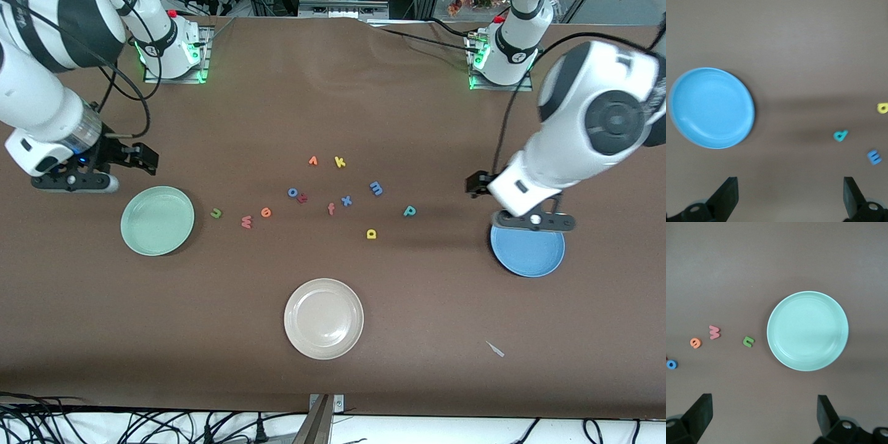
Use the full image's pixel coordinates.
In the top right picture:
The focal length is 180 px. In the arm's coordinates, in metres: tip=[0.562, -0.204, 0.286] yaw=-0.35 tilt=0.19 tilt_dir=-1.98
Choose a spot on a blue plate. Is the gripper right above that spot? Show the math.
Blue plate: at (712, 107)
Going straight down, the gripper lands at: (799, 106)
Gap right in the image ≈ -0.214 m
Gap up in the image ≈ 0.003 m
Image right, in the arm's axes = (cos(yaw), sin(yaw)) = (cos(-0.35), sin(-0.35)) = (0.939, -0.343)
Image up, in the arm's axes = (-sin(yaw), cos(yaw)) = (0.343, 0.939)
Move = gap right * image right + gap up * image up = -0.214 * (0.939, -0.343) + 0.003 * (0.343, 0.939) = (-0.200, 0.076) m
Target = tip + move = (0.562, -0.204) + (-0.200, 0.076) = (0.362, -0.128) m
Distance to move = sqrt((-0.200)^2 + 0.076^2) = 0.214 m
Lined up (within 0.02 m)? 0.214 >= 0.02, so no
